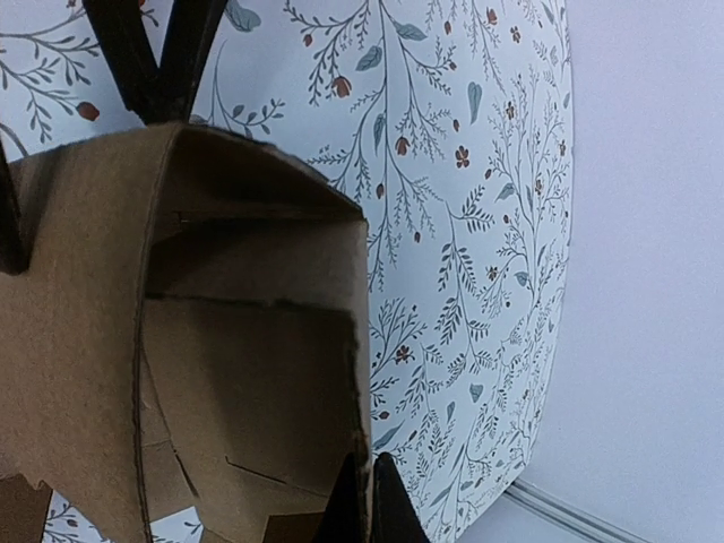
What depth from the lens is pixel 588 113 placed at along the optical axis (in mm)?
367

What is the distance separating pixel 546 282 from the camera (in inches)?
15.84

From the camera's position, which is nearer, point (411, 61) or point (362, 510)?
point (362, 510)

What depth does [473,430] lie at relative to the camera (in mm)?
364

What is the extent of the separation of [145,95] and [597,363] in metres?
0.531

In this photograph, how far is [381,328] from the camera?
23.9cm

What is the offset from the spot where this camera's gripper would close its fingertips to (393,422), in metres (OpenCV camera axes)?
(0.020, 0.061, 0.177)

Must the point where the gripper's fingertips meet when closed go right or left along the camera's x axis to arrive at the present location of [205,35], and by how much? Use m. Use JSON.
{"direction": "left", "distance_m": 0.037}

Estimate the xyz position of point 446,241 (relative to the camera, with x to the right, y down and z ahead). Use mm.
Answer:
(57, -19, 263)

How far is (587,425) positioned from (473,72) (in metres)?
0.483

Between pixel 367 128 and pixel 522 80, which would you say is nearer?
pixel 367 128

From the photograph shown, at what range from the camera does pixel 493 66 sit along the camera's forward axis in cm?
26.3

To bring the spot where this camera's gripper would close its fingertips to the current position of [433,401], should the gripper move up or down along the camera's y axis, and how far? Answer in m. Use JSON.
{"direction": "down", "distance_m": 0.055}

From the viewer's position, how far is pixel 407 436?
0.943ft

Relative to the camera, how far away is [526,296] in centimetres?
37.2

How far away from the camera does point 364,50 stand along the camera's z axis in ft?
0.610

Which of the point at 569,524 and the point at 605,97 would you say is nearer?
the point at 605,97

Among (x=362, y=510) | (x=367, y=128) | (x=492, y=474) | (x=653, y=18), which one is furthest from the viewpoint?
(x=492, y=474)

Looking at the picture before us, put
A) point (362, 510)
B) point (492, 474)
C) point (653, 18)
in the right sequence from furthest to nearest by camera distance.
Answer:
point (492, 474)
point (653, 18)
point (362, 510)

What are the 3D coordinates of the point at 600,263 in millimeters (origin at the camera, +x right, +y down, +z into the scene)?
(284, -7, 406)

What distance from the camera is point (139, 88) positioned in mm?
79

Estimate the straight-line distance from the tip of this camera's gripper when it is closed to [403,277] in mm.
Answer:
158

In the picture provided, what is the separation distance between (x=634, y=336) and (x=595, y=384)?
0.298ft

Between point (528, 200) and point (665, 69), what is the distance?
0.226 m

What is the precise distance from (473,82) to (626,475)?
1.804 ft

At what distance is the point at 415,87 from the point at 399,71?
0.051ft

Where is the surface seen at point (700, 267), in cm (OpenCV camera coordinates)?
(36.4, -0.2, 30.6)
